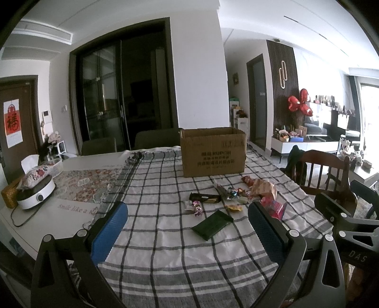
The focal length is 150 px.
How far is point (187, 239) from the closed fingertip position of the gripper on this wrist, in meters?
0.193

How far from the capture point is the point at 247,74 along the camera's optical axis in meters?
2.955

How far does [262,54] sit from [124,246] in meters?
3.336

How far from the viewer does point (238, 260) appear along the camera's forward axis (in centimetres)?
21.1

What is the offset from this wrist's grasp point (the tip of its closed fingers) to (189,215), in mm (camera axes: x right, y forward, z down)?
(5, 213, 100)

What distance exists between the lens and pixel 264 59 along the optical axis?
6.659 ft

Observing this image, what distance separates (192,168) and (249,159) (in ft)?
0.964

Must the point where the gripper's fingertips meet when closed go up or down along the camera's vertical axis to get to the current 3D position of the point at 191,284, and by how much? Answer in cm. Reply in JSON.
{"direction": "down", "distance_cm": 16.8}

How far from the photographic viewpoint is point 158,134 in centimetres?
98.6

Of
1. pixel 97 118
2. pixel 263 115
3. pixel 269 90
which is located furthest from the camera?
pixel 263 115

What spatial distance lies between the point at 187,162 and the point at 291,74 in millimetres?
2919

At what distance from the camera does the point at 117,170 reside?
0.650 m

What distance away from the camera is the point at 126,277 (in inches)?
7.16

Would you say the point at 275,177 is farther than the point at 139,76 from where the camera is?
No

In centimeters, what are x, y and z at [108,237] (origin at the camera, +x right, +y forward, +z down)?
(-5.0, 7.2, 4.7)

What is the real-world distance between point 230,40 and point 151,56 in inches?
69.41

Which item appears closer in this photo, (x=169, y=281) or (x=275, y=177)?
(x=169, y=281)

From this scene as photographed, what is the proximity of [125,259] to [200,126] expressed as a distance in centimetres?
155.1

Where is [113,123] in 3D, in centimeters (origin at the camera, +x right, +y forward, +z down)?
(-98.7, 172.6, -49.5)

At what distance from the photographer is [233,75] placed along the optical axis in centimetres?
385.7

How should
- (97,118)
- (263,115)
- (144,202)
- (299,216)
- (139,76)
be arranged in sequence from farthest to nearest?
(263,115) → (97,118) → (139,76) → (144,202) → (299,216)

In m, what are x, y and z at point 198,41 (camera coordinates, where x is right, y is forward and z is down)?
(0.116, 1.246, -1.367)

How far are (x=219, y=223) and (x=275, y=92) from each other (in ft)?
8.905

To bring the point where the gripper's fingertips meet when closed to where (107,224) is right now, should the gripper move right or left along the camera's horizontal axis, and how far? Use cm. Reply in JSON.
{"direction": "left", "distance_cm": 5.0}

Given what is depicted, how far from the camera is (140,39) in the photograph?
1342 millimetres

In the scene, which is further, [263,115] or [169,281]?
[263,115]

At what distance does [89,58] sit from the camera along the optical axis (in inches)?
52.51
